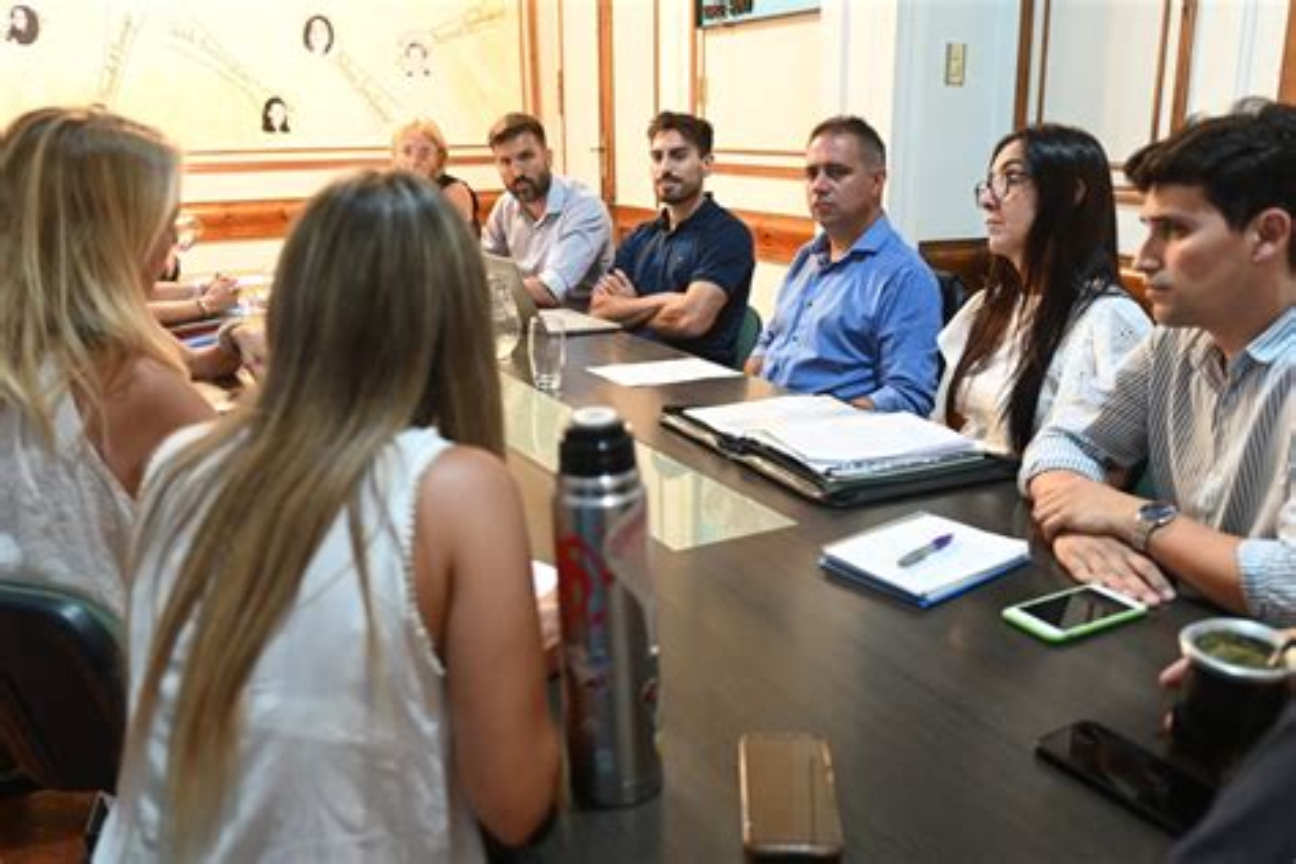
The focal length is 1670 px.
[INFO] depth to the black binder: 1.93 m
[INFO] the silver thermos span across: 0.07 m
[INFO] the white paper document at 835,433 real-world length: 0.37 m
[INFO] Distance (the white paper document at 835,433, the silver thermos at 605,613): 0.80 m
